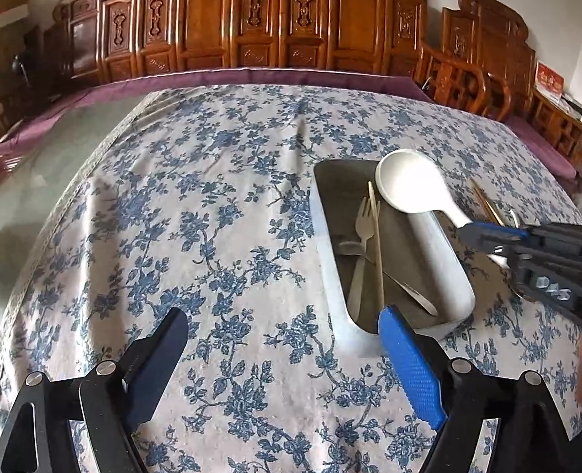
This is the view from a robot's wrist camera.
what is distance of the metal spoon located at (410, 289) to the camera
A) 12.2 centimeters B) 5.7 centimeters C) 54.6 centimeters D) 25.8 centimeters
D
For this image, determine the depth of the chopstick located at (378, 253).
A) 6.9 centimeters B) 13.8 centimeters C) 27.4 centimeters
C
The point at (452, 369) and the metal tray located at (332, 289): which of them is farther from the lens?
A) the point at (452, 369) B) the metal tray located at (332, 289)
B
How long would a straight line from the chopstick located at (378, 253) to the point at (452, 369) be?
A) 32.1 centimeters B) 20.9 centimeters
B
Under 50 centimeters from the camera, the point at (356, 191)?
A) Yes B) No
A
